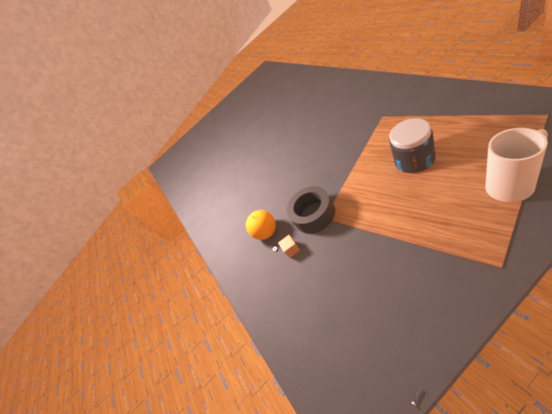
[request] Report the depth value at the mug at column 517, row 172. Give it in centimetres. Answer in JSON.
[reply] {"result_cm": 45.9}
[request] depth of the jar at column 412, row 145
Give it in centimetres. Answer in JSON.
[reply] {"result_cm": 59.0}
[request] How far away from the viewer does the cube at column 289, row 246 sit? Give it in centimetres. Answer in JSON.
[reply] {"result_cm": 66.6}
